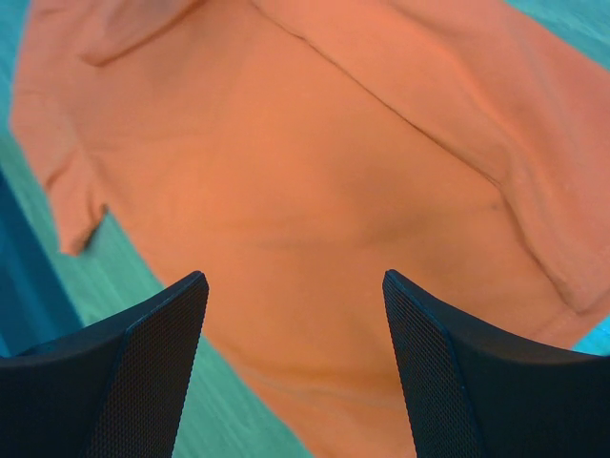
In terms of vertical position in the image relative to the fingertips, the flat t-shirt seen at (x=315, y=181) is further up.
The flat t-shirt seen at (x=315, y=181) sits 15.9 cm from the gripper's fingertips.
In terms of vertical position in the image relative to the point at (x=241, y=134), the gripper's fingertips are further down.
